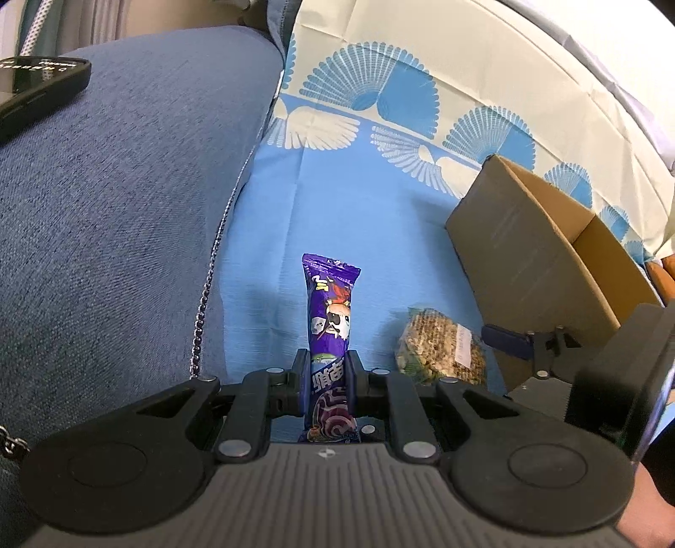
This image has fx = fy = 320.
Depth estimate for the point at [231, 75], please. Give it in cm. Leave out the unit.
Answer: 21.6
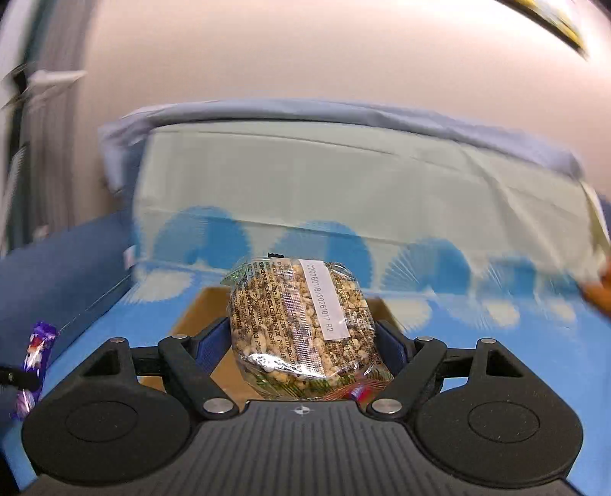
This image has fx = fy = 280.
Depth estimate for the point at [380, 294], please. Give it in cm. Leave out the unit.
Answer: 72.8
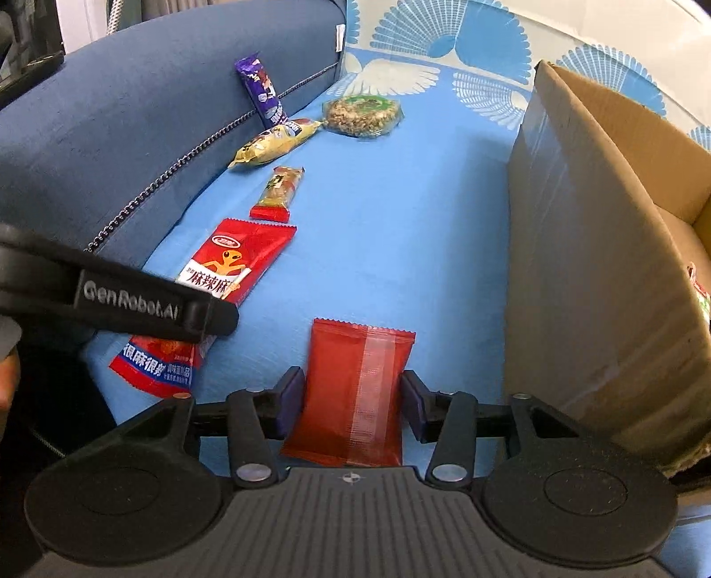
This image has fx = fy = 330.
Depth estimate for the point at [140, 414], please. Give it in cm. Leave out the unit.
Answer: 7.3
